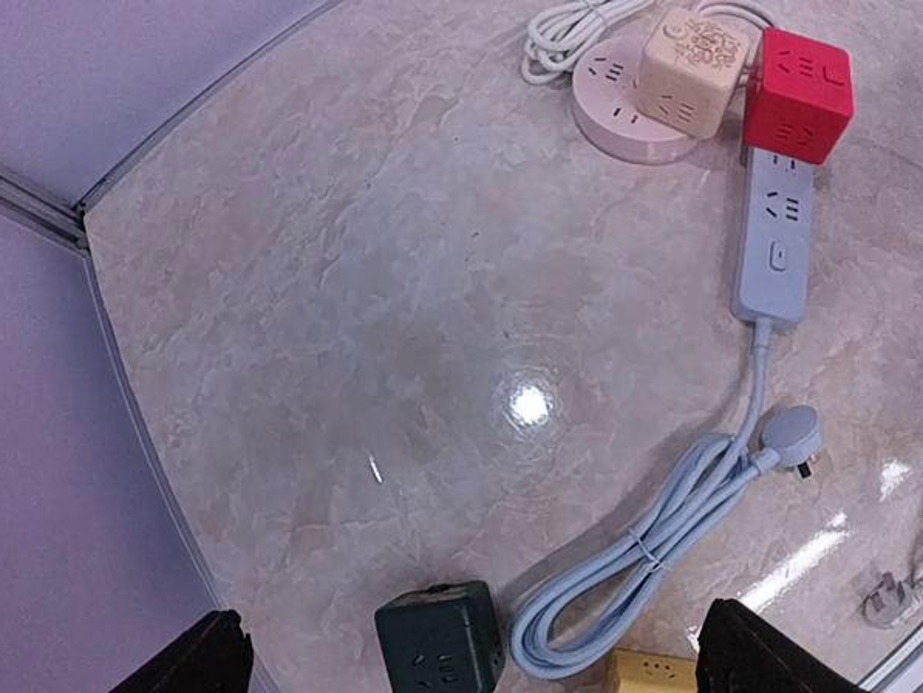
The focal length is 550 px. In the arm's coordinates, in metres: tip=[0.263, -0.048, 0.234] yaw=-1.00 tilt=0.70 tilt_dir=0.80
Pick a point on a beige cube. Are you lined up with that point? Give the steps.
Beige cube: pixel (691, 61)
Where the gripper would land if lowered vertically: (545, 540)
Error right in the picture ~ 0.108 m
Error up in the picture ~ 0.256 m
Picture right, in the arm's axes = (cos(yaw), sin(yaw)) = (cos(-1.00), sin(-1.00)) = (0.540, -0.841)
Picture up, in the arm's axes = (-sin(yaw), cos(yaw)) = (0.841, 0.540)
Move = error right * picture right + error up * picture up = 0.108 * (0.540, -0.841) + 0.256 * (0.841, 0.540) = (0.274, 0.047) m
Goal = tip + move = (0.263, -0.048) + (0.274, 0.047) = (0.537, -0.001) m
Length of the move = sqrt(0.274**2 + 0.047**2) = 0.278 m
Lined up (within 0.02 m)? 0.278 >= 0.02, so no
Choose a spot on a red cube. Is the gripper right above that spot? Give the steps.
Red cube: pixel (798, 93)
Where the gripper would land if lowered vertically: (545, 540)
Error right in the picture ~ 0.170 m
Error up in the picture ~ 0.233 m
Picture right, in the arm's axes = (cos(yaw), sin(yaw)) = (cos(-1.00), sin(-1.00)) = (0.540, -0.841)
Picture up, in the arm's axes = (-sin(yaw), cos(yaw)) = (0.841, 0.540)
Move = error right * picture right + error up * picture up = 0.170 * (0.540, -0.841) + 0.233 * (0.841, 0.540) = (0.288, -0.017) m
Goal = tip + move = (0.263, -0.048) + (0.288, -0.017) = (0.551, -0.065) m
Length of the move = sqrt(0.288**2 + (-0.017)**2) = 0.289 m
Lined up (within 0.02 m)? 0.289 >= 0.02, so no
